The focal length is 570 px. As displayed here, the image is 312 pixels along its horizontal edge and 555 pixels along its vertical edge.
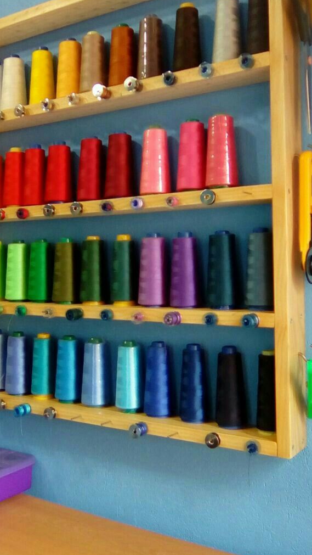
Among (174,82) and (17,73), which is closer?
(174,82)

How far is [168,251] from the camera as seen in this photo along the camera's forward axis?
1.25m

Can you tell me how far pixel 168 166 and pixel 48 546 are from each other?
824mm

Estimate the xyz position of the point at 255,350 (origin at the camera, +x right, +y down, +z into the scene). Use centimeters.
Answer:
(20, 15, 116)

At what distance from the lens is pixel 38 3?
1.48 m

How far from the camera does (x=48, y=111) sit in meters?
1.29

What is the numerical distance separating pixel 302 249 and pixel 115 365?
1.80 feet

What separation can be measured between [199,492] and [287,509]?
0.63 ft

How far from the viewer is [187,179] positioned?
113 cm

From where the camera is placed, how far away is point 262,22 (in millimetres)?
1067

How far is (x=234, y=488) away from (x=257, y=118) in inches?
29.9

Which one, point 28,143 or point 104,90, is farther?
point 28,143

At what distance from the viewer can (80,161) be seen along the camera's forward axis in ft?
4.20

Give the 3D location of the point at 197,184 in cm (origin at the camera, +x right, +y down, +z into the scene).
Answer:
(8, -19, 113)

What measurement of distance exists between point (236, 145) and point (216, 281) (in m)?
0.29

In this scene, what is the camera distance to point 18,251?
138 centimetres

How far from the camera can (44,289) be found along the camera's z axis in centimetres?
134

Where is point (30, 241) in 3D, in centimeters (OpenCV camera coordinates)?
(-33, -10, 149)

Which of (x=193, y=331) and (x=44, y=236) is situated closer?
(x=193, y=331)

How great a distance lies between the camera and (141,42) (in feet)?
3.91

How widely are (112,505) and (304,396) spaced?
1.88 feet
